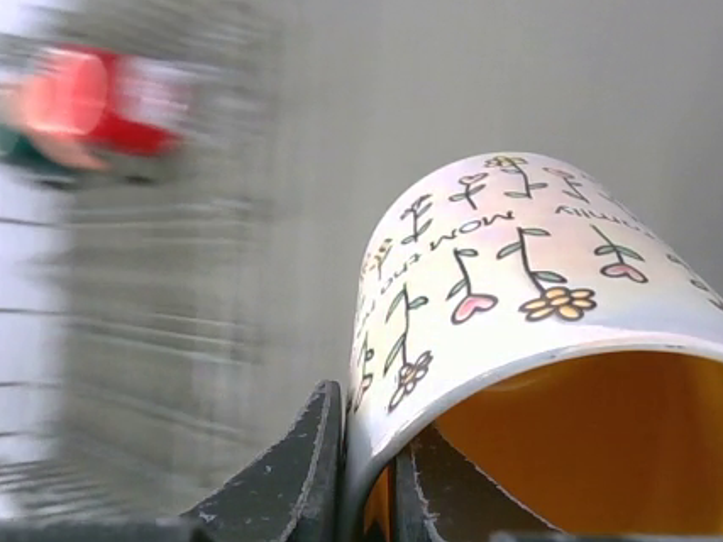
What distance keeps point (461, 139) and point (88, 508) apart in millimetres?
501

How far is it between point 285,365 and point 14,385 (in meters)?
0.465

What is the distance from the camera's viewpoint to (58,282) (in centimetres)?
79.9

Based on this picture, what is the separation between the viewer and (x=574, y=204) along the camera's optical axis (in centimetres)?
14.3

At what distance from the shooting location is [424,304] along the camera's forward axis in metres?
0.124

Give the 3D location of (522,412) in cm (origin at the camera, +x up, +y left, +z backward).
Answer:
(-4.0, -4.5, -18.4)

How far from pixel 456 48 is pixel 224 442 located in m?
0.370

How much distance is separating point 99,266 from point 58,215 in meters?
0.120

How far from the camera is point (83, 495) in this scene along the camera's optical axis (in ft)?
2.172

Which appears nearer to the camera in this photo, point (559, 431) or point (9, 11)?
point (559, 431)

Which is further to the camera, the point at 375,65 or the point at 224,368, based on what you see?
the point at 224,368

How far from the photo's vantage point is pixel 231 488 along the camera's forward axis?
8.5cm

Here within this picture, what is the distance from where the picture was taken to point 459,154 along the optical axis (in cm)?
43.4

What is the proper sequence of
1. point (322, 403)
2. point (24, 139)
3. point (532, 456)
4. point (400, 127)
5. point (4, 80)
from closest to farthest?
point (322, 403) → point (532, 456) → point (400, 127) → point (24, 139) → point (4, 80)

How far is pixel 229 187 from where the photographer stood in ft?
1.943

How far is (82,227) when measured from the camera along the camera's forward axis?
76.9 cm

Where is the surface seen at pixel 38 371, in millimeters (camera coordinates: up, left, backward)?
(-123, 394, -813)

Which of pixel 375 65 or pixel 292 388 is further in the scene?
pixel 292 388

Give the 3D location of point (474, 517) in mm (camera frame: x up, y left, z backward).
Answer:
(-28, -13, -75)

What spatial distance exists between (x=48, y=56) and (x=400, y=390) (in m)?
0.691

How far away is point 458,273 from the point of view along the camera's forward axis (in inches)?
4.98

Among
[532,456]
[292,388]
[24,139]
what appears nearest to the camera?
[532,456]

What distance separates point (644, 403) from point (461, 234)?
2.95 inches
